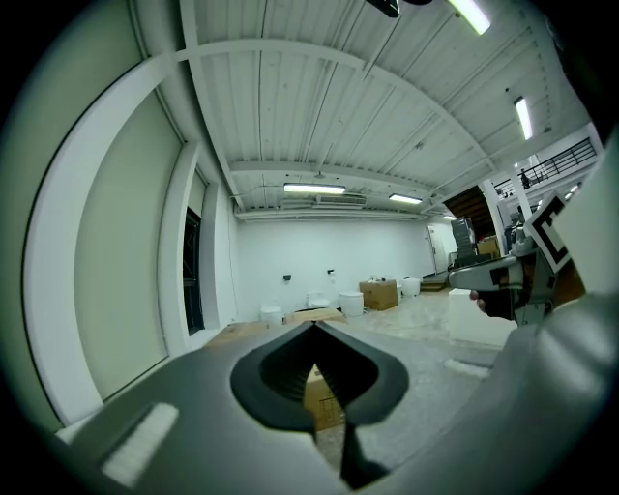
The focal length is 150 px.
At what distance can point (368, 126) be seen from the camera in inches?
59.92

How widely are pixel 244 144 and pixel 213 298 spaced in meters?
2.076

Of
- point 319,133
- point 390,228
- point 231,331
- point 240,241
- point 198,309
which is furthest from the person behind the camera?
point 390,228

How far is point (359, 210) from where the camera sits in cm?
350.1

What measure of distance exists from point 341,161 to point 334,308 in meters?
2.247

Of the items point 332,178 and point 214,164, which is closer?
point 214,164

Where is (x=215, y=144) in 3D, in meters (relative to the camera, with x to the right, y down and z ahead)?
(-1.126, -1.260, 1.334)

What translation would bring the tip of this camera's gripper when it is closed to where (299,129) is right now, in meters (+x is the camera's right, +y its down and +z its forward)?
(-0.145, -1.613, 1.450)

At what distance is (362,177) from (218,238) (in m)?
2.544

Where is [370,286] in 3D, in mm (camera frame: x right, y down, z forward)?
(1401, 841, 3174)

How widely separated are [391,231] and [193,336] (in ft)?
16.441

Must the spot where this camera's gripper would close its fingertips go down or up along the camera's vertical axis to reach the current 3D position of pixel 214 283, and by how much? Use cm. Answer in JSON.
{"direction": "down", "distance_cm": 37.2}

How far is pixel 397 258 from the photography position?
4022 mm

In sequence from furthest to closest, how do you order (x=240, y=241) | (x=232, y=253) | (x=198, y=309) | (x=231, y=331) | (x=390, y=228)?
(x=390, y=228), (x=240, y=241), (x=232, y=253), (x=198, y=309), (x=231, y=331)

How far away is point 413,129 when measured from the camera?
1485mm

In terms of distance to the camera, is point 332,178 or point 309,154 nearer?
point 309,154

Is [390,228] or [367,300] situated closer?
[367,300]

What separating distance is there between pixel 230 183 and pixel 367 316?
11.426ft

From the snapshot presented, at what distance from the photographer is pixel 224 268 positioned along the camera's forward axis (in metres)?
2.047

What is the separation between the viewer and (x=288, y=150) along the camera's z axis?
6.195 feet

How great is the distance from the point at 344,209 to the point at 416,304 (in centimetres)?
274.9

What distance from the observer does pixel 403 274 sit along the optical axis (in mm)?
3985

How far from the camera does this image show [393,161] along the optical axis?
218.0 centimetres

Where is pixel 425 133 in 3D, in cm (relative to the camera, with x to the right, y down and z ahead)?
(166.8, -169.2, 145.1)

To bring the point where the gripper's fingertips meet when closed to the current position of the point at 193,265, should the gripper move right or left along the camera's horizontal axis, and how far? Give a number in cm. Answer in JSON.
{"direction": "left", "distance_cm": 148.6}

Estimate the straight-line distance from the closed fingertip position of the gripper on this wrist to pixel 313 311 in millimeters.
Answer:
1343

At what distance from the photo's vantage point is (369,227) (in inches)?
156.16
